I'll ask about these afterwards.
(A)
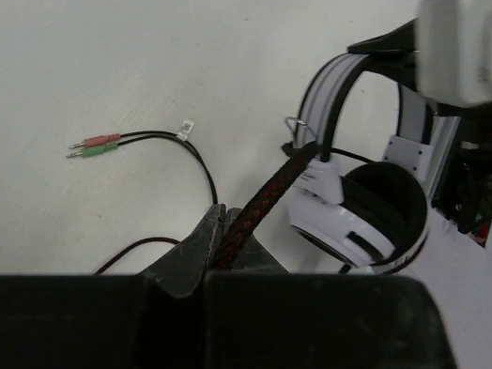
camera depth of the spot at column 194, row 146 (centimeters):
40
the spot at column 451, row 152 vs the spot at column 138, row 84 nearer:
spot at column 138, row 84
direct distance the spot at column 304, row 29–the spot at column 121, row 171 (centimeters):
30
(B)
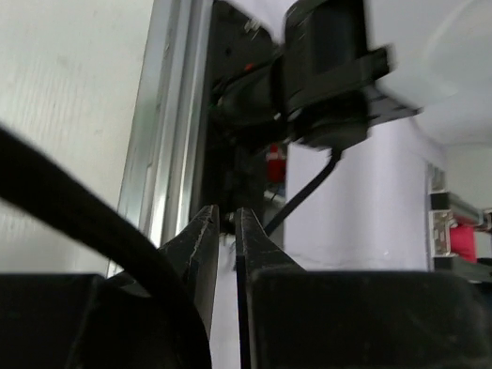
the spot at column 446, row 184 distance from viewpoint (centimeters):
69
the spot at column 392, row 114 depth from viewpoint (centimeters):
22
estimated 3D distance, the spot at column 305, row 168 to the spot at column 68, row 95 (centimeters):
24
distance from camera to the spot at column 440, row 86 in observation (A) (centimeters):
14
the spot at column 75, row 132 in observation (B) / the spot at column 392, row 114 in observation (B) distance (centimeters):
19
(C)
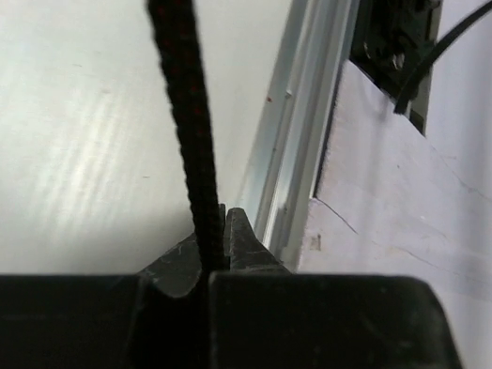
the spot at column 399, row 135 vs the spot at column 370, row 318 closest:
spot at column 370, row 318
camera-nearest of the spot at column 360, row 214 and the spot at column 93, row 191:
spot at column 93, row 191
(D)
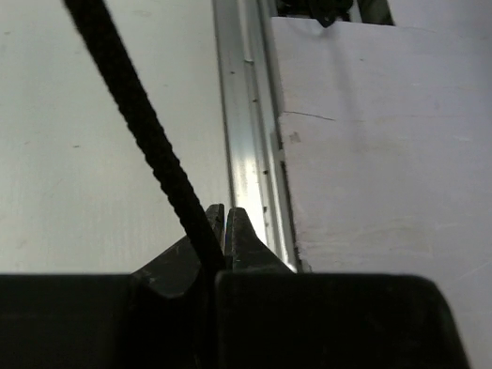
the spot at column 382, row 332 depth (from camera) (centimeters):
3
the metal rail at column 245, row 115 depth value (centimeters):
28
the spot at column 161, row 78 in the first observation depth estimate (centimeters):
40
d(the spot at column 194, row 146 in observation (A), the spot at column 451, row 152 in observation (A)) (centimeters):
37
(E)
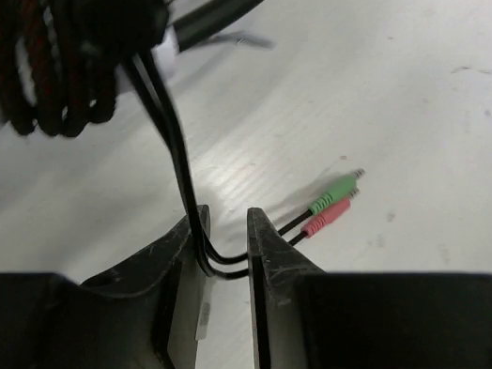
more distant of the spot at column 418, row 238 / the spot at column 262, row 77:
spot at column 418, row 238
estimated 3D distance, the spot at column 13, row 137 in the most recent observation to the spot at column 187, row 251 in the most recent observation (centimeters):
9
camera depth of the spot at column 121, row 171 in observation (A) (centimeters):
37
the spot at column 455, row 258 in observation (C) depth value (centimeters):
32
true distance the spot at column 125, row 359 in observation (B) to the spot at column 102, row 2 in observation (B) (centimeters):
25
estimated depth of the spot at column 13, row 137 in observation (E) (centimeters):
14
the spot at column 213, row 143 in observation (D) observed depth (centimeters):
27
